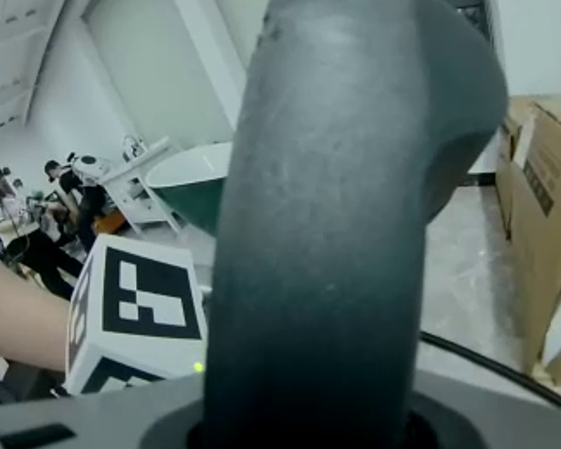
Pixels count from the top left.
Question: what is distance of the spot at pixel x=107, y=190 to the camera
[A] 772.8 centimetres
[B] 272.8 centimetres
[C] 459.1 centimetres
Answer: [B]

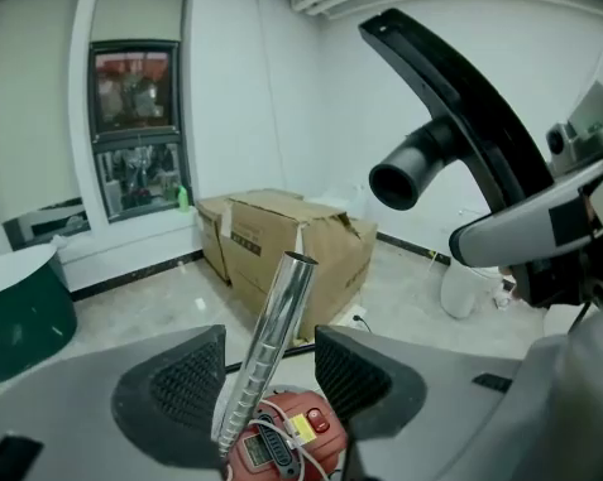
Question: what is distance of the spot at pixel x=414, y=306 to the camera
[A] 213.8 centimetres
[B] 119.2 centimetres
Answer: [B]

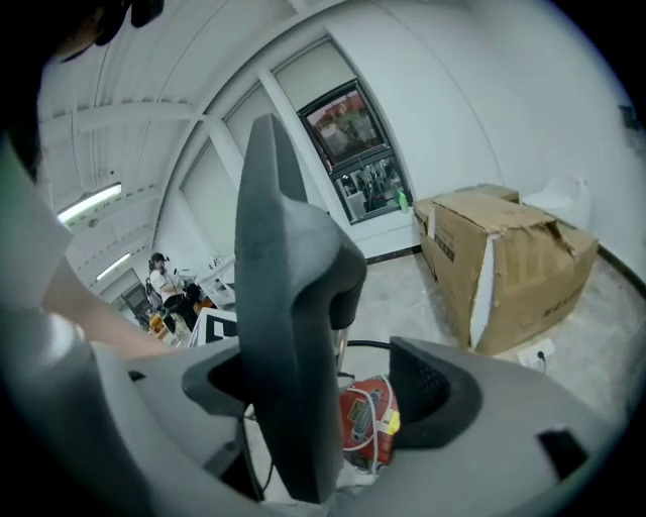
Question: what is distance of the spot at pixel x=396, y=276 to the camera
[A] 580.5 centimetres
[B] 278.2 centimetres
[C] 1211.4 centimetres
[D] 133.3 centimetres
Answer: [D]

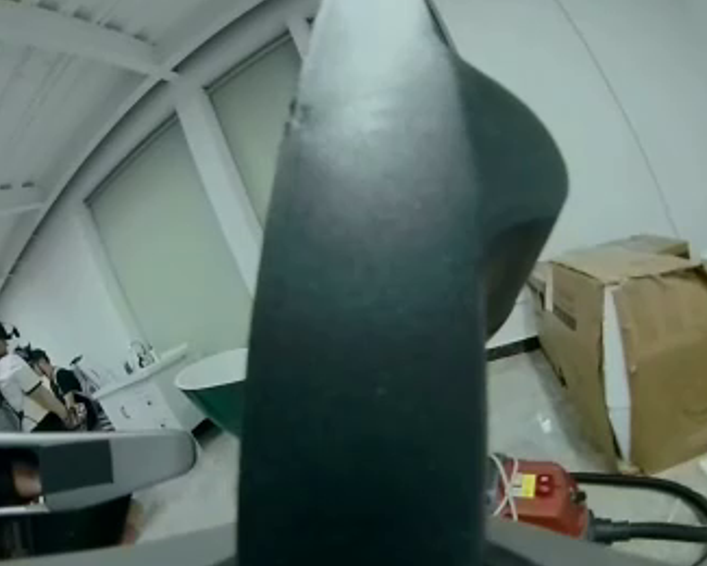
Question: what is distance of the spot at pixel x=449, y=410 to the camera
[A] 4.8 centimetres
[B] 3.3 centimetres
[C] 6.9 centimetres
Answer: [A]

